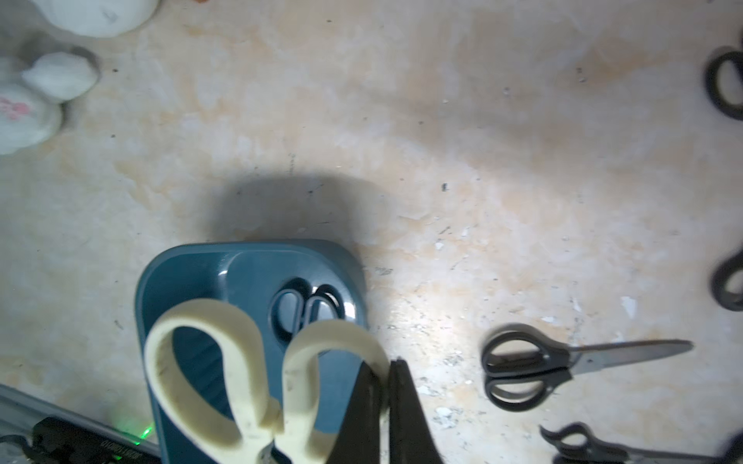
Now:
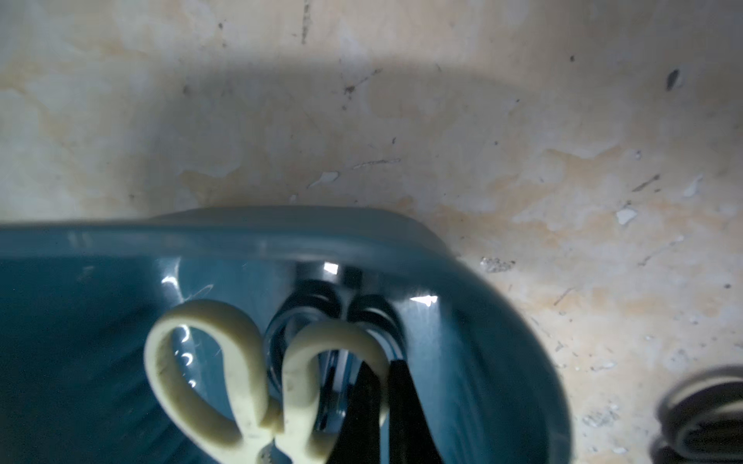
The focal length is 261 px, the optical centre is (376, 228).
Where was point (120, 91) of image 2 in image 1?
[211, 193]
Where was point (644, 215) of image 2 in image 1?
[447, 245]
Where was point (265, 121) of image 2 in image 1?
[274, 205]
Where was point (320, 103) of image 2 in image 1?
[298, 197]
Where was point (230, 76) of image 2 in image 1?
[259, 187]
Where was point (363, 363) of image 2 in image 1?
on the gripper
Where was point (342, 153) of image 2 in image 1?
[308, 219]
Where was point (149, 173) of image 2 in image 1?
[219, 229]
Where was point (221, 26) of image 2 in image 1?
[257, 168]
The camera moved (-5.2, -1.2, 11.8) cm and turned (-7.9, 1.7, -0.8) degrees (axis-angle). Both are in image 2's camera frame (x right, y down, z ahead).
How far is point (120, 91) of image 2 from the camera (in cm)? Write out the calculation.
Match in image 1: (211, 193)
Lens distortion: small, but non-square pixels can throw off triangulation
Depth by eye ≈ 10.3 cm
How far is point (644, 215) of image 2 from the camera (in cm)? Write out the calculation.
Match in image 1: (447, 245)
Lens distortion: small
Corrected for the turn = (447, 245) rotated by (7.9, -1.7, 0.8) degrees = (439, 210)
Parallax in x = 439 - 644 = -205 px
Pixels from centre = 439 - 376 = 63 px
Depth = (focal length × move right - pixels from centre × move ahead) / parallax = (261 × (-5.2) - 63 × 11.8) / (-205) = (-1357.2 - 743.4) / (-205) = -2100.6 / (-205) = 10.2 cm
